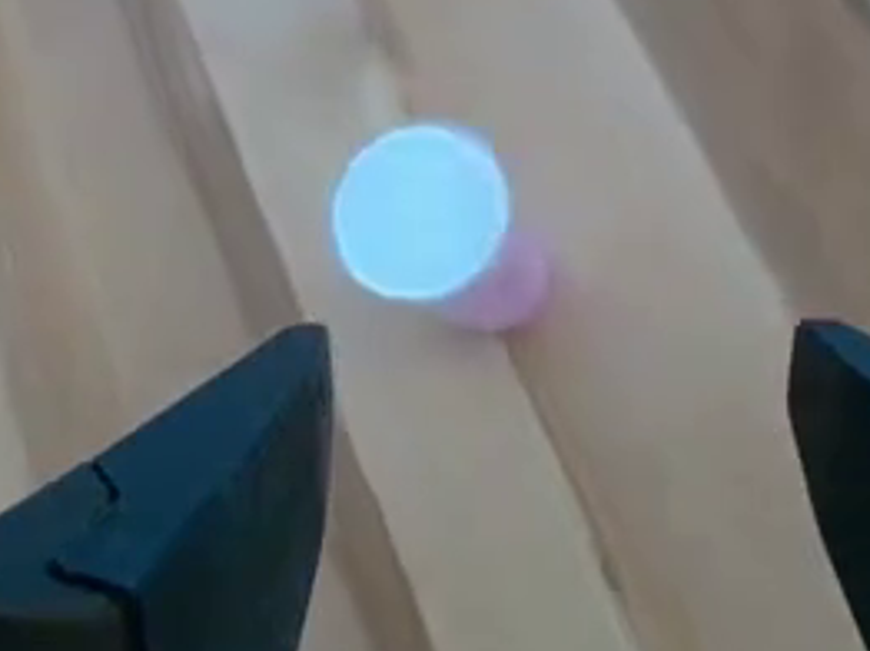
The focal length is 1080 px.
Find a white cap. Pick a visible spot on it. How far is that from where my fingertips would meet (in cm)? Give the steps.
Where the fingertips would meet: at (581, 366), depth ≈ 10.9 cm
White cap: at (423, 207), depth ≈ 16.0 cm
Forward = object depth - fingertip depth = 16.0 - 10.9 = 5.1 cm
Right of the fingertips ≈ -1.8 cm
Down from the fingertips ≈ -1.5 cm
Total distance = √(forward² + right² + down²) = √(5.1² + (-1.8)² + (-1.5)²) = 5.6 cm
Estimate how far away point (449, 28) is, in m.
0.235
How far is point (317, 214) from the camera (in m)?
0.231
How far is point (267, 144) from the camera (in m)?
0.237
